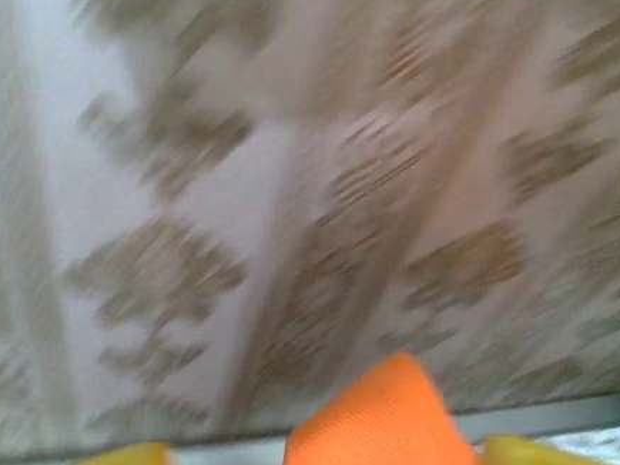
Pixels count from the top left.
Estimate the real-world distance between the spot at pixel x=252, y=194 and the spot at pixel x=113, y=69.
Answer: around 63 mm
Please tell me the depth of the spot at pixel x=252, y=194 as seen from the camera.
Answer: around 190 mm
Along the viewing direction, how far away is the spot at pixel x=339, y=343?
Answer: around 288 mm
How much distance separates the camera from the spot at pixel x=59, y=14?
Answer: around 131 mm
